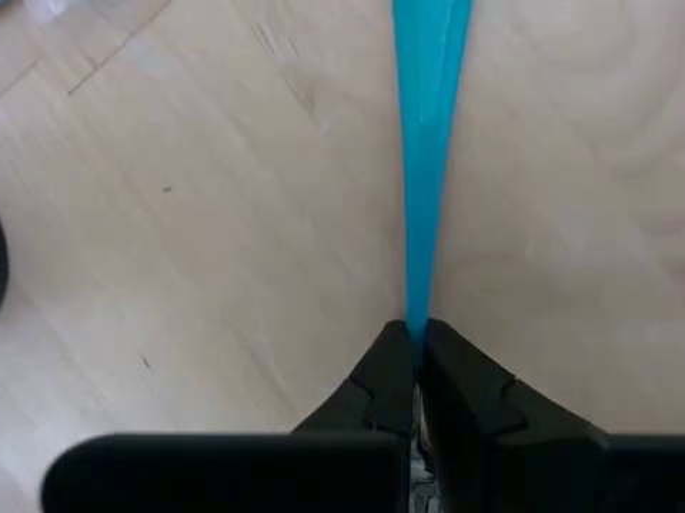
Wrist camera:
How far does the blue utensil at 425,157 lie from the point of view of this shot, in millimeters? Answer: approximately 96mm
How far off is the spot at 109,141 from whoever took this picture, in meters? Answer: approximately 0.113m
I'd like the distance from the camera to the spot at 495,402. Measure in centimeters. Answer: approximately 6.4cm
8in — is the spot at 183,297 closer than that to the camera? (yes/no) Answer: yes
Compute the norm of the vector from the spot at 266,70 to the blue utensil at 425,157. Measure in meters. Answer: approximately 0.041m
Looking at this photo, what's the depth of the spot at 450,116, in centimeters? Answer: approximately 9.5cm
